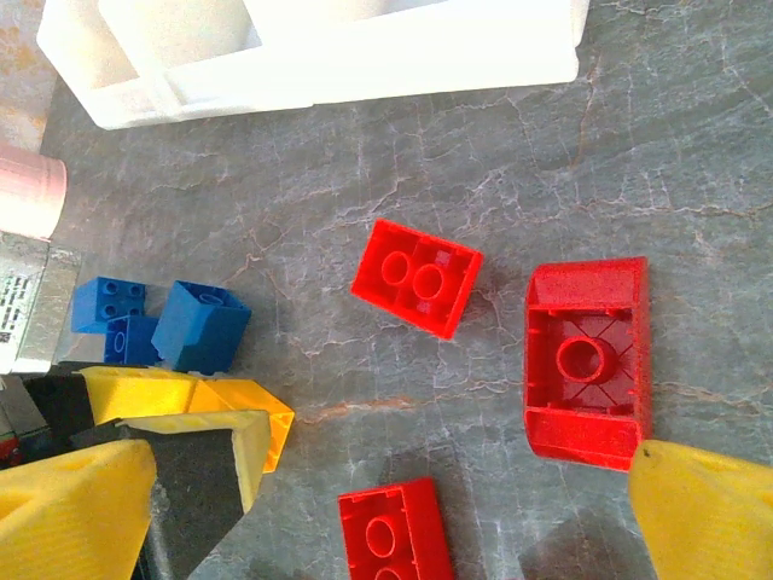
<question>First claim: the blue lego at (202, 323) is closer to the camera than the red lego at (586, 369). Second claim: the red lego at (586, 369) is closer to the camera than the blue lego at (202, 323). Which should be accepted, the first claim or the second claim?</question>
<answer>the second claim</answer>
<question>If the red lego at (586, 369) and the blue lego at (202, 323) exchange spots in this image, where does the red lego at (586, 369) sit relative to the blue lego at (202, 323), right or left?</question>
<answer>left</answer>
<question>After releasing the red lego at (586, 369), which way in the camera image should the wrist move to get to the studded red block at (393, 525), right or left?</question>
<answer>left</answer>
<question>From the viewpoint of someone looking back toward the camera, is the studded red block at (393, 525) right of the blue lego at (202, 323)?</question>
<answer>no</answer>
